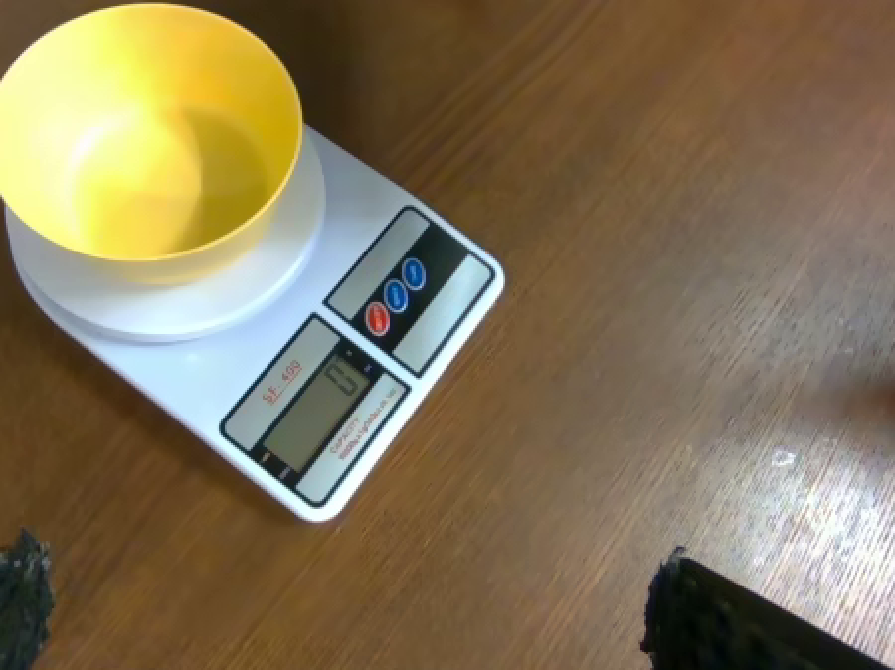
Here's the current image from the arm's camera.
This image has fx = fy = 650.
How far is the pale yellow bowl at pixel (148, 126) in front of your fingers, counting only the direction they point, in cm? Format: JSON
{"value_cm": 24.3}
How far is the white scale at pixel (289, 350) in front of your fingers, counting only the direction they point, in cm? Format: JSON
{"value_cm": 18.8}
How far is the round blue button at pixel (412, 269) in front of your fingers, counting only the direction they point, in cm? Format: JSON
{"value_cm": 22.3}
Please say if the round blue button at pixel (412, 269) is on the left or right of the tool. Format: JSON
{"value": "right"}
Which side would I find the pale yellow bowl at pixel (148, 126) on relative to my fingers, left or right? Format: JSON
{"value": "left"}
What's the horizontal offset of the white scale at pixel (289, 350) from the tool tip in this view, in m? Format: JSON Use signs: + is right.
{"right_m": -0.030}
